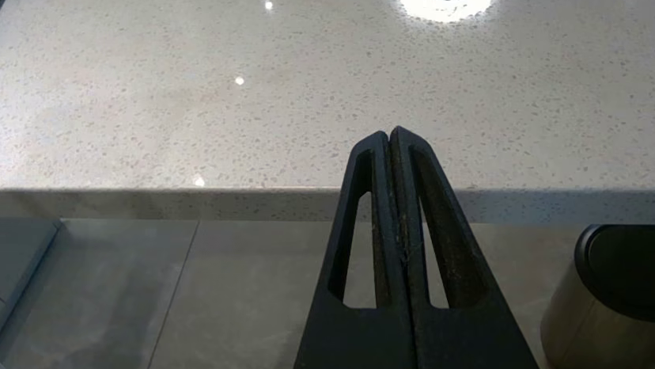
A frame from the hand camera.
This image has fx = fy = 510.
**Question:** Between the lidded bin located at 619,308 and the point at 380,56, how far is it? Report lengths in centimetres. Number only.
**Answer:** 61.9

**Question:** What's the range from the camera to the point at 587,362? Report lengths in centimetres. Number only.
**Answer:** 91.2

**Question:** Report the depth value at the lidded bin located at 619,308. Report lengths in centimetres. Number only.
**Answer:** 77.3

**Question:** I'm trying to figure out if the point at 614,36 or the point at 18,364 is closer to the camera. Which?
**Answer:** point at 614,36

